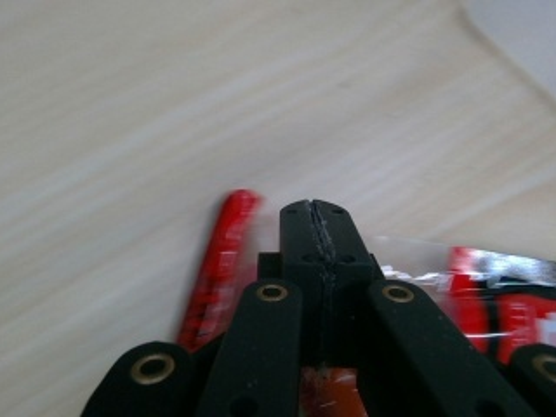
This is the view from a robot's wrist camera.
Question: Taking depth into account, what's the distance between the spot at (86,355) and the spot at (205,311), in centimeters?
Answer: 4.7 centimeters

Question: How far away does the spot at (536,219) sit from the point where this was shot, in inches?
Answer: 5.8 inches

